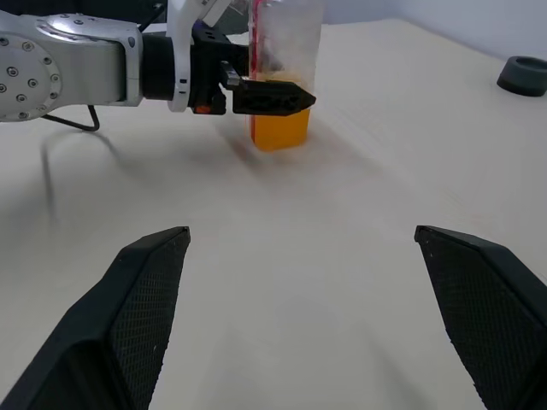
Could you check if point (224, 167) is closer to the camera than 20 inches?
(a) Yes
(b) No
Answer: (a)
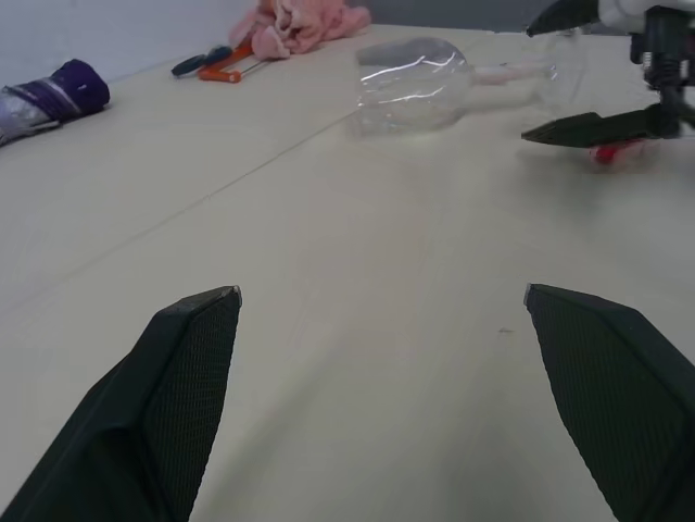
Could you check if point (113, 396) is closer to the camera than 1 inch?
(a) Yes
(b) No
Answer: (b)
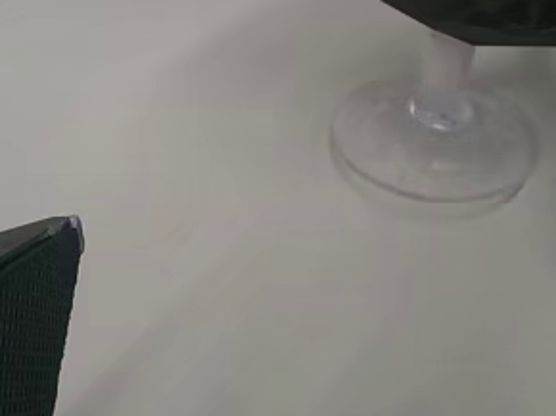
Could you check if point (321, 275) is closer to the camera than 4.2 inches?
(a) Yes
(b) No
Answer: (b)
